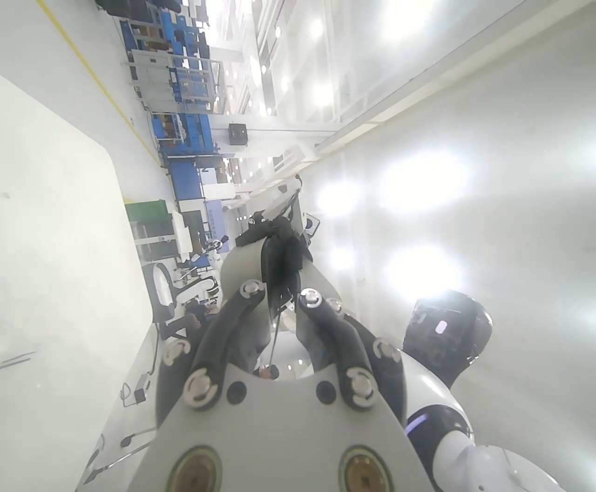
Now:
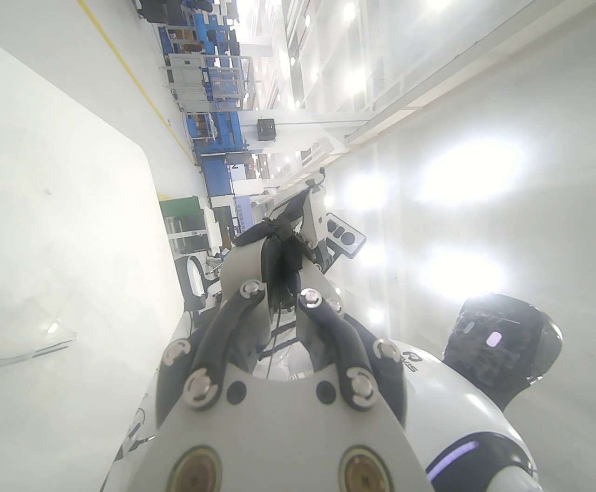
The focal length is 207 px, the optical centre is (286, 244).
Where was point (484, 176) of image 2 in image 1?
[436, 186]
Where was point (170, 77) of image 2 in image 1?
[133, 74]
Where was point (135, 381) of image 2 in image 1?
[104, 394]
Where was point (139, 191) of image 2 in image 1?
[105, 195]
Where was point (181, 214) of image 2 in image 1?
[147, 218]
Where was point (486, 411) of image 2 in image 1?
[436, 388]
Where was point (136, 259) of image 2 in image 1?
[103, 266]
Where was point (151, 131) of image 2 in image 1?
[112, 129]
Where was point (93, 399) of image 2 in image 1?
[60, 413]
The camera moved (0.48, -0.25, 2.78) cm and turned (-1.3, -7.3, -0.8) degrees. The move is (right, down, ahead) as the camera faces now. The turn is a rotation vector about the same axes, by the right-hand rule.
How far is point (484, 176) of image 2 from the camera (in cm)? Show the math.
Same point in image 1: (436, 186)
Lens distortion: small
With the camera's turn undone = (436, 186) rotated by (1.3, 7.3, 0.8) degrees = (483, 177)
Disparity in x = 483 - 484 = -1 px, too small to triangulate
Estimated depth: about 386.9 cm
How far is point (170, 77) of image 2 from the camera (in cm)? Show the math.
Same point in image 1: (133, 74)
Lens distortion: small
With the camera's turn undone = (133, 74) rotated by (1.3, 7.3, 0.8) degrees = (170, 78)
Disparity in y = 78 - 77 = 1 px, too small to triangulate
Estimated depth: about 438.5 cm
